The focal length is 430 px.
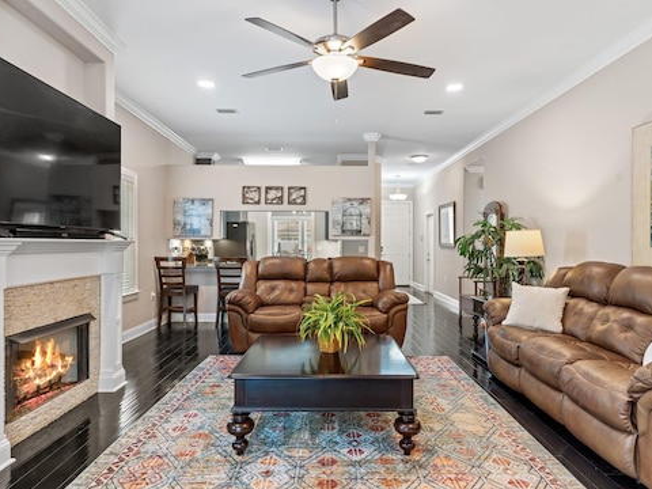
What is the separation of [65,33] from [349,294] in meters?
3.49

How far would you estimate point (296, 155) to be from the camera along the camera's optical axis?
28.2 feet

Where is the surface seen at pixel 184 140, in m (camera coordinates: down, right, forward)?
(-1.74, -2.37, 7.27)

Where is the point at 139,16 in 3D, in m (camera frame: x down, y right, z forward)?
(-1.72, -1.41, 3.29)

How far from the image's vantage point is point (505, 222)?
5.14 metres

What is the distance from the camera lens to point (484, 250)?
216 inches

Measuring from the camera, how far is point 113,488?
2177 mm

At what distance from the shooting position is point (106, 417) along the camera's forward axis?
10.1 ft

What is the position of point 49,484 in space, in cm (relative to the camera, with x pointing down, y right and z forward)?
(124, -142, 224)

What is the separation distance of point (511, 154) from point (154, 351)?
517 cm

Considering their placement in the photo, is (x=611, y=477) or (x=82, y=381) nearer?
(x=611, y=477)

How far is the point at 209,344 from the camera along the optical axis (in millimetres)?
5203

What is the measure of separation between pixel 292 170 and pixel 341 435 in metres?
4.89

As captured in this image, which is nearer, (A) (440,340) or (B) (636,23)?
(B) (636,23)

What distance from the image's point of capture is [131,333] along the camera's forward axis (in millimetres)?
5426

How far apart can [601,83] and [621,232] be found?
140 centimetres

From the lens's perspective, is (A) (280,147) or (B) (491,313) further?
(A) (280,147)

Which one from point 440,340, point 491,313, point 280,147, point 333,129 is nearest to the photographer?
point 491,313

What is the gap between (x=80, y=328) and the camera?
343 cm

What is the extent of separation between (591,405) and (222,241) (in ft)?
18.6

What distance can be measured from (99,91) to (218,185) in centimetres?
330

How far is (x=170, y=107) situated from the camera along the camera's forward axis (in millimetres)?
5500

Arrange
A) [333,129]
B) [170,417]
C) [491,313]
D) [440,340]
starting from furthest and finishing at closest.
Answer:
[333,129], [440,340], [491,313], [170,417]
